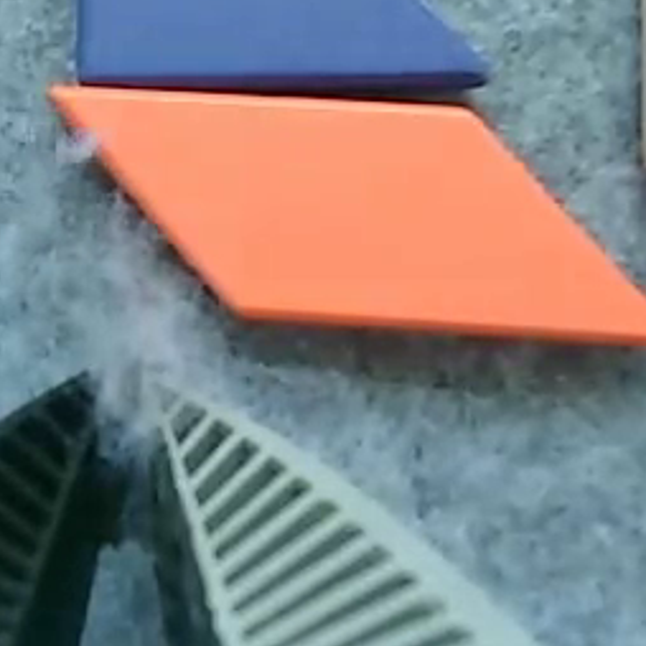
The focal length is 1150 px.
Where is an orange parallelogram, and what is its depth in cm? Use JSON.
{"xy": [342, 214], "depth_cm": 12.5}
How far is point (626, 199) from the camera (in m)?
0.13
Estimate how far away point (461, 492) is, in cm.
13.0
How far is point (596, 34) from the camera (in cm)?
13.6
